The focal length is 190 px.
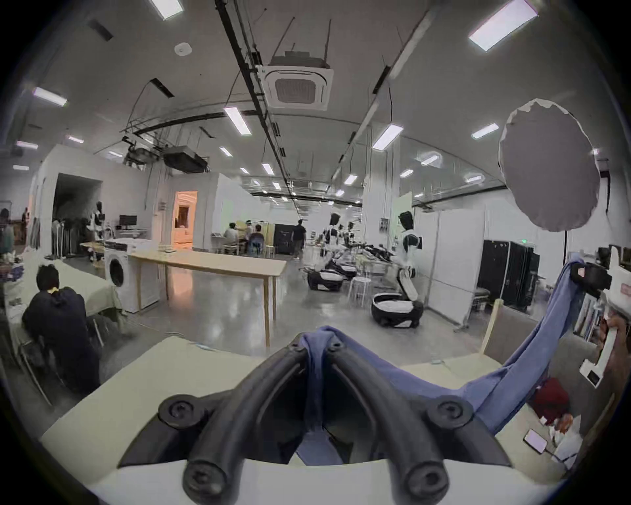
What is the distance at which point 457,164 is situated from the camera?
587.7cm

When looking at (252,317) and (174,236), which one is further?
(174,236)

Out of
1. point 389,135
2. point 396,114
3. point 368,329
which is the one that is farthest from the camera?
point 396,114

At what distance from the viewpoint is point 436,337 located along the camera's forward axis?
1.929 meters

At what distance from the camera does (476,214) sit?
2.021 metres

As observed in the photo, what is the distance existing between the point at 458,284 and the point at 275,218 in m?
7.363

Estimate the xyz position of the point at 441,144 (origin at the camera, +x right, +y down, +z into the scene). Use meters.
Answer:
(4.754, -4.097, 5.208)

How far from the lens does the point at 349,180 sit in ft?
22.320

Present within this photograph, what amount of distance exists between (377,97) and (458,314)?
4403 millimetres

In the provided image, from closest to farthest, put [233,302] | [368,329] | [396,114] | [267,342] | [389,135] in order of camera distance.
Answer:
[267,342]
[368,329]
[233,302]
[389,135]
[396,114]

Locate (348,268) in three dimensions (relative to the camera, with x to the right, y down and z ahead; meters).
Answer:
(0.812, 0.368, 4.523)

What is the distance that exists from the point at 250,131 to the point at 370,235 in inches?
176.01

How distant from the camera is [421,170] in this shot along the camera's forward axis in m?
6.882

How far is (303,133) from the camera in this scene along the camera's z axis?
6.432 metres

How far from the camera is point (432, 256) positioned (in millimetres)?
2983

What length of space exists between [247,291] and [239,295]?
0.273 m

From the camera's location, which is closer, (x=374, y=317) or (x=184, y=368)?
(x=184, y=368)

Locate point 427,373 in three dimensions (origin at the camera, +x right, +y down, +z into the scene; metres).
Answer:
(0.594, 0.640, 0.739)

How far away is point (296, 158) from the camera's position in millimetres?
8255

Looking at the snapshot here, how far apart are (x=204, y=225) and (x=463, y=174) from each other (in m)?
10.970

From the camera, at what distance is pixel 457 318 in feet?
7.208

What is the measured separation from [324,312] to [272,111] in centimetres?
635.9

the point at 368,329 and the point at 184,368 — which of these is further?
the point at 368,329
